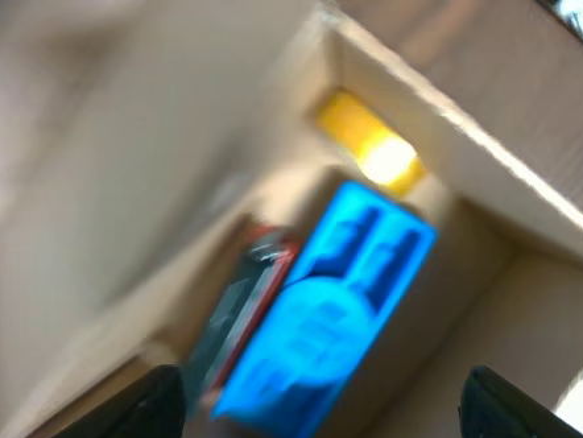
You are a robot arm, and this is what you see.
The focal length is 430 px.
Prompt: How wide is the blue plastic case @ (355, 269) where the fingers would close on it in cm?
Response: 5.2 centimeters

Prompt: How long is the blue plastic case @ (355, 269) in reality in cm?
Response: 14.2 centimeters

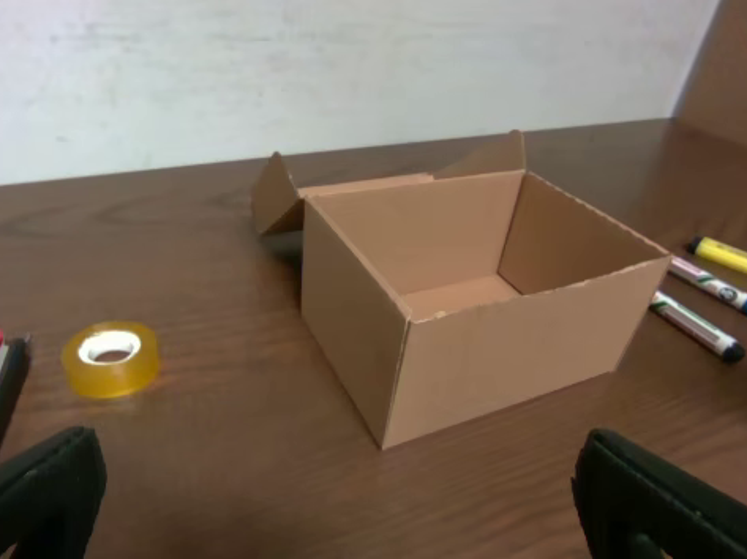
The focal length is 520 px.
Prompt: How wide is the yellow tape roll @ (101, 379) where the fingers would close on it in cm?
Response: 5.4 centimeters

